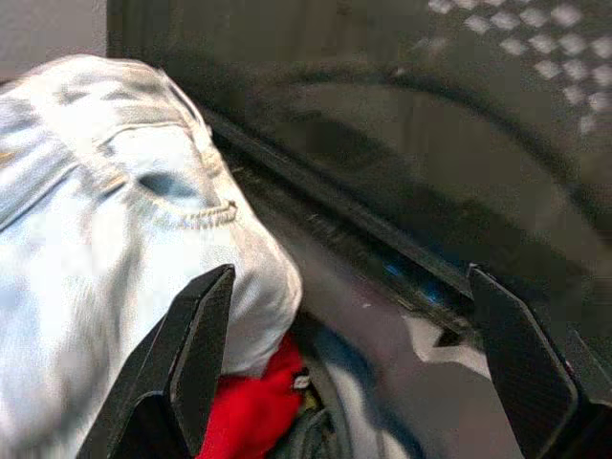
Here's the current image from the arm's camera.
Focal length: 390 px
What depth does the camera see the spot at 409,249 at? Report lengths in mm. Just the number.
264
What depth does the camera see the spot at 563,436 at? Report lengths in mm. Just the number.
69
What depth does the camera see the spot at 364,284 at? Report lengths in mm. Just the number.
273
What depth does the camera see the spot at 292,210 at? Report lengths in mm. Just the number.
292
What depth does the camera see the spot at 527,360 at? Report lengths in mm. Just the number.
80
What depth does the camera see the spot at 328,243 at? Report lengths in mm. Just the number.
283
